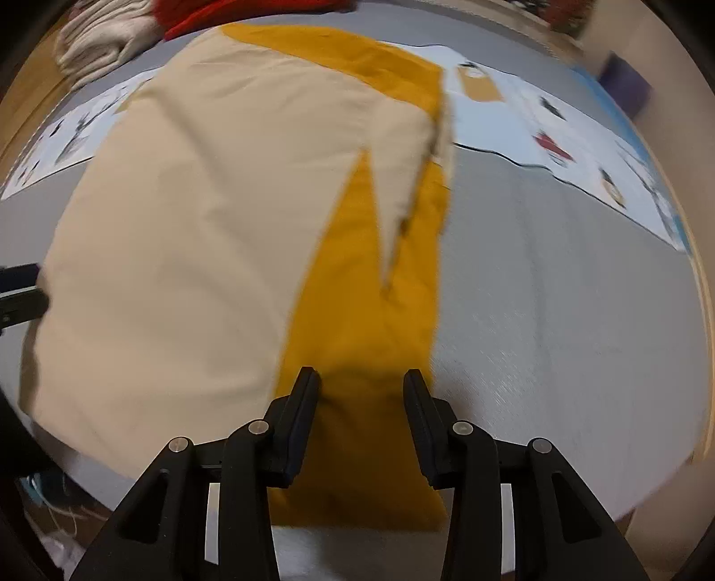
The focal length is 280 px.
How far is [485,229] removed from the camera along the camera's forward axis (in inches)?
7.69

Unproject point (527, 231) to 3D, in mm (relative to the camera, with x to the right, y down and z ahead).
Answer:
(147, -62, 200)

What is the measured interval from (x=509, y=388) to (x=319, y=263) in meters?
0.146

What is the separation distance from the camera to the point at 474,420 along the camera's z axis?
0.153m

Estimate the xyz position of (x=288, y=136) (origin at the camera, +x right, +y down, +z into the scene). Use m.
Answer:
(-0.037, -0.088, 0.123)

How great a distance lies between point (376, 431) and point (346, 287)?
64 mm

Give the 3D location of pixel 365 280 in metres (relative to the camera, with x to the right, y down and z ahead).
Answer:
(0.003, -0.010, 0.121)

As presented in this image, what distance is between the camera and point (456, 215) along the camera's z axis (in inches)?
7.74

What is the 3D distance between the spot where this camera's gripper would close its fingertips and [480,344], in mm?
88

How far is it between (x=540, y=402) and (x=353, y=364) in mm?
148

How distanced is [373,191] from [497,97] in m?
0.340

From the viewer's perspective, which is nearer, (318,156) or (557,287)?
(318,156)

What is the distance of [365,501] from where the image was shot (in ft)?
0.343

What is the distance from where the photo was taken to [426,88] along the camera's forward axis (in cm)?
14.6

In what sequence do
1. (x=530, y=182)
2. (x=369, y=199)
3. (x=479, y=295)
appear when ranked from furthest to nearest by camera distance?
(x=530, y=182), (x=479, y=295), (x=369, y=199)

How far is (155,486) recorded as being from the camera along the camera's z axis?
0.155 ft

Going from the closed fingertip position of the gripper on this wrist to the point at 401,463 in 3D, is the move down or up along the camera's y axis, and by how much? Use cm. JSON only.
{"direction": "down", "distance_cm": 3.4}

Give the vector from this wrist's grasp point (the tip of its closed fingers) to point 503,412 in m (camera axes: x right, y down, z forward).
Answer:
(0.095, 0.036, 0.025)

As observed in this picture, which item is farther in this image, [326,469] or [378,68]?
[378,68]

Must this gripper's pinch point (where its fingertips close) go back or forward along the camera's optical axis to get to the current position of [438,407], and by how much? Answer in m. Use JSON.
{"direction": "back", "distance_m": 0.043}

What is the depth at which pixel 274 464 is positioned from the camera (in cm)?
6.4

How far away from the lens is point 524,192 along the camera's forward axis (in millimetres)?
214

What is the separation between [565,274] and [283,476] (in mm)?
250

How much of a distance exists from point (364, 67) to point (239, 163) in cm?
11.0

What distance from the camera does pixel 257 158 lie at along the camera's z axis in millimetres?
120

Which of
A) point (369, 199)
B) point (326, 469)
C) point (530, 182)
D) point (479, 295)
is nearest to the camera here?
point (326, 469)
